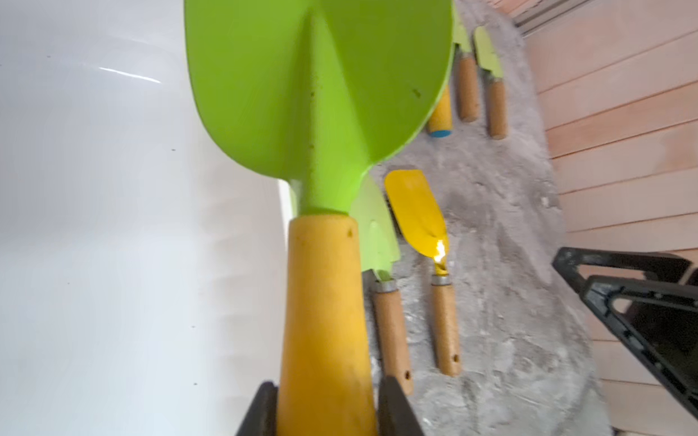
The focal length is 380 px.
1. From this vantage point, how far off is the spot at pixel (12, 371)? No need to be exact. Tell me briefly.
The depth is 17cm.
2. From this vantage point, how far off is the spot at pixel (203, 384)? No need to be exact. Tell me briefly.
The depth is 22cm.
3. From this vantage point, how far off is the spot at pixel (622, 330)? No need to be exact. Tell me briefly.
The depth is 23cm.
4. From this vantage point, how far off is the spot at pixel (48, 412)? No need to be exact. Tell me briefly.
The depth is 18cm.
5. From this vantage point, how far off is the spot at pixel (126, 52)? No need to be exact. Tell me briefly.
The depth is 22cm.
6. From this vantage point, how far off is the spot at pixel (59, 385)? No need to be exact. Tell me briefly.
The depth is 18cm.
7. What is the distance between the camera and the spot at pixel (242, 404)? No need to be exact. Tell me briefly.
Somewhere near 24cm.
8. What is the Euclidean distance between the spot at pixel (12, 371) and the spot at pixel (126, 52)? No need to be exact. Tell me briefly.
It's about 17cm.
